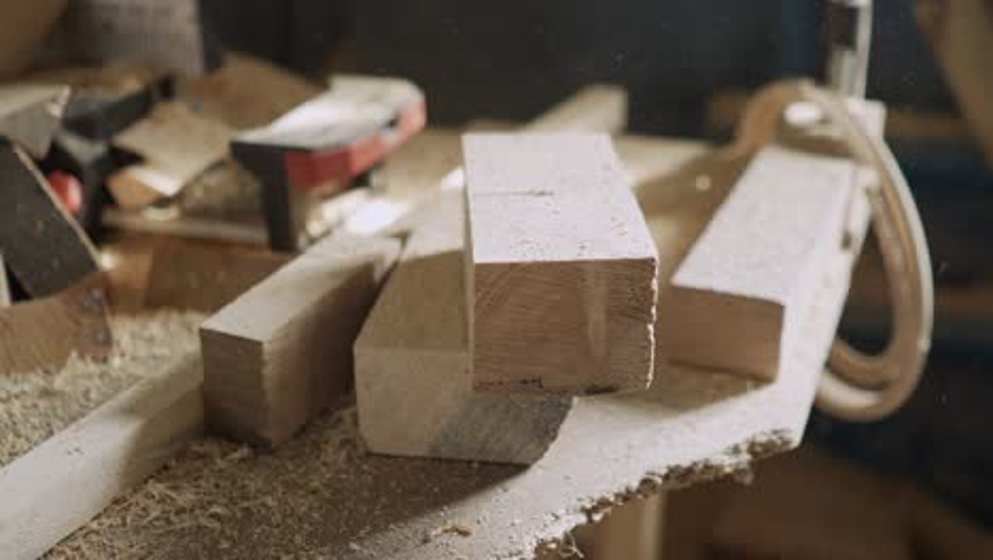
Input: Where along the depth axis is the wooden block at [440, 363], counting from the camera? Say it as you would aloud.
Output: one thousand fifty-six millimetres
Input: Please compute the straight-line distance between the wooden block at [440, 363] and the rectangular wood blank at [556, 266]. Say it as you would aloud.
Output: one hundred sixteen millimetres
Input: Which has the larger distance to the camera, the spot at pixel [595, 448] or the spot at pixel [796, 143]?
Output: the spot at pixel [796, 143]
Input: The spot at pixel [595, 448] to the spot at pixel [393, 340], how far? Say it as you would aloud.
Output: one hundred forty-two millimetres
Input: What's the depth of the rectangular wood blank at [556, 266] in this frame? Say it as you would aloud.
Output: nine hundred eighty-one millimetres
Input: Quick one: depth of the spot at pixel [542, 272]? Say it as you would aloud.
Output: nine hundred eighty-one millimetres
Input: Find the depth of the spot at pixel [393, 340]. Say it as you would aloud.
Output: one thousand sixty-four millimetres
